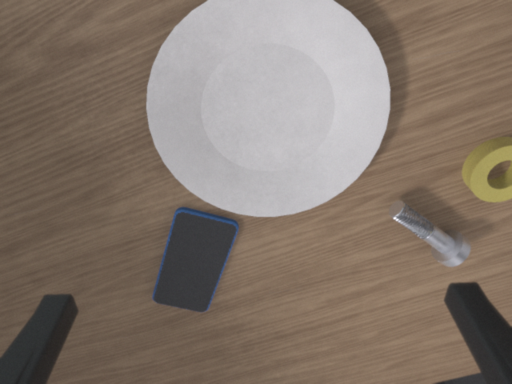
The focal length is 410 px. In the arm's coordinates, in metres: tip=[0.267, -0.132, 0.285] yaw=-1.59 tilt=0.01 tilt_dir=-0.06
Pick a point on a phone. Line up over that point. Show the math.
Phone: pixel (194, 259)
Going straight down, the gripper lands at: (253, 50)
Gap right in the picture ~ -0.073 m
Gap up in the picture ~ -0.224 m
Picture right, in the arm's axes = (cos(yaw), sin(yaw)) = (cos(-1.59), sin(-1.59)) = (-0.019, -1.000)
Picture up, in the arm's axes = (-sin(yaw), cos(yaw)) = (1.000, -0.019)
Move = gap right * picture right + gap up * picture up = -0.073 * (-0.019, -1.000) + (-0.224) * (1.000, -0.019) = (-0.223, 0.077) m
Target = tip + move = (0.267, -0.132) + (-0.223, 0.077) = (0.044, -0.055) m
Distance to move = sqrt((-0.223)**2 + 0.077**2) = 0.236 m
Lined up to begin with (within 0.02 m)? 0.236 >= 0.02, so no
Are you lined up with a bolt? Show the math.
Bolt: pixel (443, 244)
Going straight down, the gripper lands at: (253, 50)
Gap right in the picture ~ 0.192 m
Gap up in the picture ~ -0.195 m
Picture right, in the arm's axes = (cos(yaw), sin(yaw)) = (cos(-1.59), sin(-1.59)) = (-0.019, -1.000)
Picture up, in the arm's axes = (-sin(yaw), cos(yaw)) = (1.000, -0.019)
Move = gap right * picture right + gap up * picture up = 0.192 * (-0.019, -1.000) + (-0.195) * (1.000, -0.019) = (-0.199, -0.188) m
Target = tip + move = (0.267, -0.132) + (-0.199, -0.188) = (0.068, -0.320) m
Distance to move = sqrt((-0.199)**2 + (-0.188)**2) = 0.274 m
Lined up (within 0.02 m)? 0.274 >= 0.02, so no
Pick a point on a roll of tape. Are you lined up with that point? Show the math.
Roll of tape: pixel (482, 166)
Going straight down, the gripper lands at: (253, 50)
Gap right in the picture ~ 0.213 m
Gap up in the picture ~ -0.110 m
Picture right, in the arm's axes = (cos(yaw), sin(yaw)) = (cos(-1.59), sin(-1.59)) = (-0.019, -1.000)
Picture up, in the arm's axes = (-sin(yaw), cos(yaw)) = (1.000, -0.019)
Move = gap right * picture right + gap up * picture up = 0.213 * (-0.019, -1.000) + (-0.110) * (1.000, -0.019) = (-0.114, -0.211) m
Target = tip + move = (0.267, -0.132) + (-0.114, -0.211) = (0.153, -0.343) m
Distance to move = sqrt((-0.114)**2 + (-0.211)**2) = 0.240 m
Lined up (within 0.02 m)? 0.240 >= 0.02, so no
